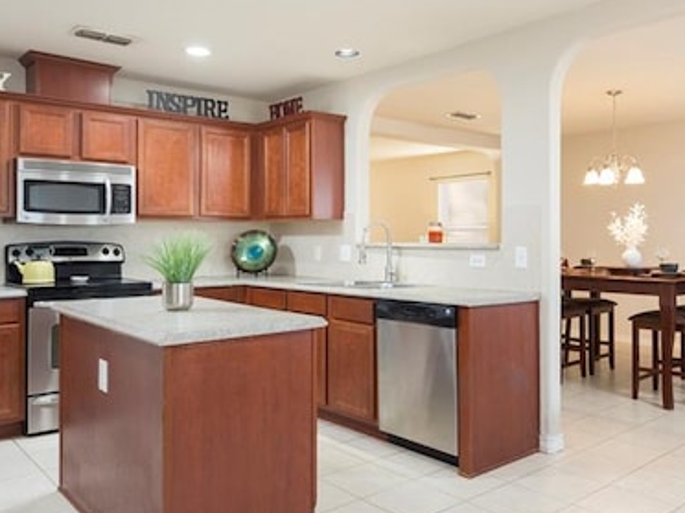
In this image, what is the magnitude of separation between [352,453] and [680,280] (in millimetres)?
2679

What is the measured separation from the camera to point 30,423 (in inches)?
157

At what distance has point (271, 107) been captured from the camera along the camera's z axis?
18.0ft

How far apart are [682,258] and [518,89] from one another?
4030 mm

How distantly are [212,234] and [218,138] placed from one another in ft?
2.84

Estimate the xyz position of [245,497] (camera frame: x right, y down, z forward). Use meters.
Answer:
(-0.34, 0.86, 2.32)

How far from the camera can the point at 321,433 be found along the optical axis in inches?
158

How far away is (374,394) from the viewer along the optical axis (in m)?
3.74

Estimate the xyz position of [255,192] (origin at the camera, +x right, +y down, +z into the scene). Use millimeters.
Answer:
(-730, -548, 5375)

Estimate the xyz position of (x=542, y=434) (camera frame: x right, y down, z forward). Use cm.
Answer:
(113, 100, 352)

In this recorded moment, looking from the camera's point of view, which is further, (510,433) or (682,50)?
(682,50)

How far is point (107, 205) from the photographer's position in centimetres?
455

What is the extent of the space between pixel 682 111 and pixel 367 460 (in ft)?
15.8

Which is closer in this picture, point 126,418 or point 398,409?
point 126,418

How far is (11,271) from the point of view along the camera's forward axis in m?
4.35

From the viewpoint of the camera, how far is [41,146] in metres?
4.31

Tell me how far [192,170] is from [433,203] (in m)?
5.04

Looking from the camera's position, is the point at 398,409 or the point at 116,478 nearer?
the point at 116,478

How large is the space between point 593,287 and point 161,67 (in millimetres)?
3726

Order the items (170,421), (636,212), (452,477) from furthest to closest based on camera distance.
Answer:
(636,212)
(452,477)
(170,421)

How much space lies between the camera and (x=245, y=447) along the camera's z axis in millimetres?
2315

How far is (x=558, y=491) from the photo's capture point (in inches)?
116

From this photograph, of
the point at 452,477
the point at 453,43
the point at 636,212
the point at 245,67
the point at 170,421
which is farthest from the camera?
the point at 636,212
